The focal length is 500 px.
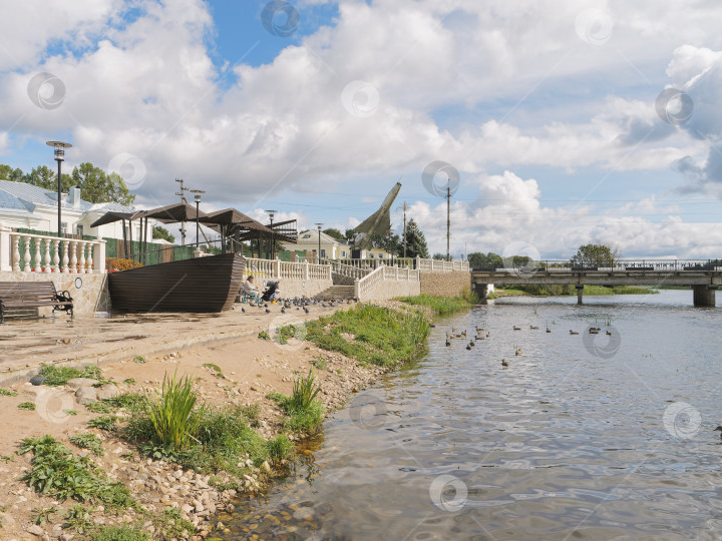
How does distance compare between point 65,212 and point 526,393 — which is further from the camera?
point 65,212

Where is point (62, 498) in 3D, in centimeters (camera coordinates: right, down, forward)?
(-235, 180, 385)

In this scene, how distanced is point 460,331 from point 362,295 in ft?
20.1

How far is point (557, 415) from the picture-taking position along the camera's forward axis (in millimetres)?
8970

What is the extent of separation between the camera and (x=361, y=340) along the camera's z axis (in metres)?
15.1

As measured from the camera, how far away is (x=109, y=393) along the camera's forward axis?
570 cm

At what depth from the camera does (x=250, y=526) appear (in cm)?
446

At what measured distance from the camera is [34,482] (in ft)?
12.7

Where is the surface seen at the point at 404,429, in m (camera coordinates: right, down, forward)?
(0.67, 2.48, 7.79)

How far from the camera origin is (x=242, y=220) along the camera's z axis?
20.7 m

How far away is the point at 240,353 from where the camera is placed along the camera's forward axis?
935 centimetres

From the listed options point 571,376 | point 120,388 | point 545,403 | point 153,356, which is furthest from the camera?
point 571,376

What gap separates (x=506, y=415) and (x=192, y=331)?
619cm

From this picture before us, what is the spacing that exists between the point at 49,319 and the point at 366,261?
34.9 m

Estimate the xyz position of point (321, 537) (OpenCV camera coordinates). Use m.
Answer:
(-0.36, 2.38, 4.42)

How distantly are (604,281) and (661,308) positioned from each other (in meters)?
5.97

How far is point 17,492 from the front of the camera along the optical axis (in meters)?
3.71

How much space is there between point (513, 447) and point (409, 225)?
225 feet

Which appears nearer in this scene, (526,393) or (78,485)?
(78,485)

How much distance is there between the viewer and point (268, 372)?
921 centimetres

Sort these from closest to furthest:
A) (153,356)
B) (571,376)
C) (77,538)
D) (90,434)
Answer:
(77,538) → (90,434) → (153,356) → (571,376)

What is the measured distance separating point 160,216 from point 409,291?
22527 millimetres

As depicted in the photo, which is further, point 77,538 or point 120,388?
point 120,388
